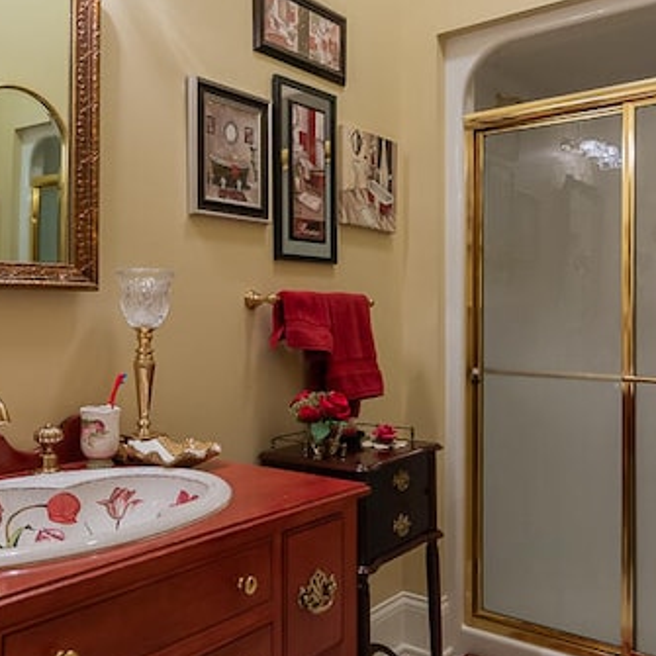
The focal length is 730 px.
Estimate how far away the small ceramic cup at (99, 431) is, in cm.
148.4
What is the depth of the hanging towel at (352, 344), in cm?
214.5
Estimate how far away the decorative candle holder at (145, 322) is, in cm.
158.5
